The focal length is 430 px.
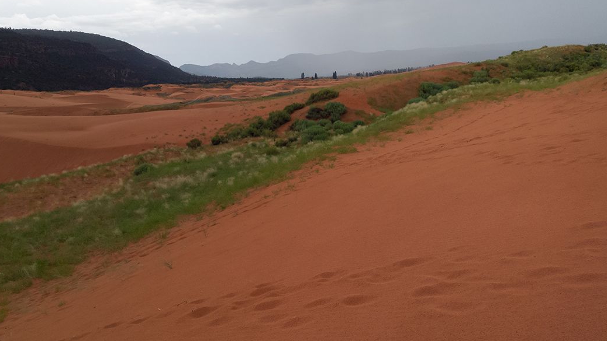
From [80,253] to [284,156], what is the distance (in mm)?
6815

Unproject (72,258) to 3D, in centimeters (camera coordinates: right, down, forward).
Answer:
(-461, 175, 833)

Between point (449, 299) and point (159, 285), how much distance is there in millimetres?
3642

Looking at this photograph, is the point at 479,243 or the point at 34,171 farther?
the point at 34,171

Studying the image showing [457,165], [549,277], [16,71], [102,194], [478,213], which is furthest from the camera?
[16,71]

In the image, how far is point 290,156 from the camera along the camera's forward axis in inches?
494

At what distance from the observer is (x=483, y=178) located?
5920 mm

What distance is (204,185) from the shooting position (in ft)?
38.8

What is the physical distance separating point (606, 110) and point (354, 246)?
21.8ft

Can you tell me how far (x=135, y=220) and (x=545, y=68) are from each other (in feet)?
89.7

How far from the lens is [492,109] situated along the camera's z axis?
41.1 ft

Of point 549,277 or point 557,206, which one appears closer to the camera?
point 549,277

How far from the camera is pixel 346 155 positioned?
1116 cm

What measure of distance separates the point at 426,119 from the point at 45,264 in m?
11.0

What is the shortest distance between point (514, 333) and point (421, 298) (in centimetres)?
72

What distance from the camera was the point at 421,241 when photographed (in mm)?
4371

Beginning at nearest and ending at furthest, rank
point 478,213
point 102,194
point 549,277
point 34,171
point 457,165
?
point 549,277 < point 478,213 < point 457,165 < point 102,194 < point 34,171

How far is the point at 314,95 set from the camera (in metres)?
24.2

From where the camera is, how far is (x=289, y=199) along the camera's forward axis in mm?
8119

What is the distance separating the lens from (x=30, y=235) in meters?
9.74

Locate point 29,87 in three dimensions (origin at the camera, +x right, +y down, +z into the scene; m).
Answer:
(-46.24, -14.04, 69.06)

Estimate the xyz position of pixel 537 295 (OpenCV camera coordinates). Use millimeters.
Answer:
(1566, 842, 2975)

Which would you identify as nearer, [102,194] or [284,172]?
[284,172]
